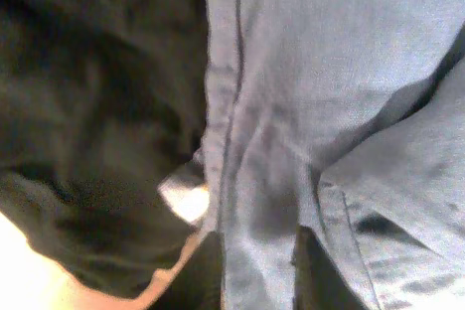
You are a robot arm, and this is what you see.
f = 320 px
Input: Are my finger tips less than 5 cm off from the black garment at (71, 30)? Yes or no?
Output: no
